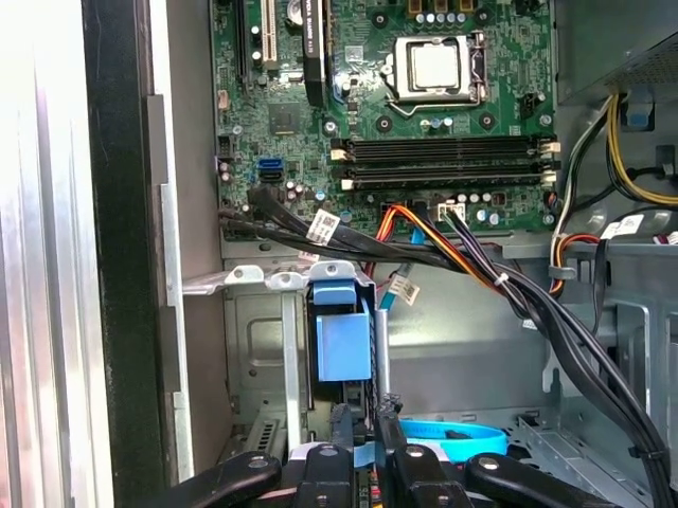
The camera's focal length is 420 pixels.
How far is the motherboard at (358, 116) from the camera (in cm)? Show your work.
Physical size ≈ 24.4 cm
Opposite edges: (216, 116), (553, 116)
Size in the image = 553 − 216 = 337 px
Depth = focal length × physical size ÷ size in the image = 420 × 24.4 ÷ 337 = 30.4 cm
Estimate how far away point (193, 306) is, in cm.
24.0
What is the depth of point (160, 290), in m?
0.148
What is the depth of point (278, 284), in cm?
16.2
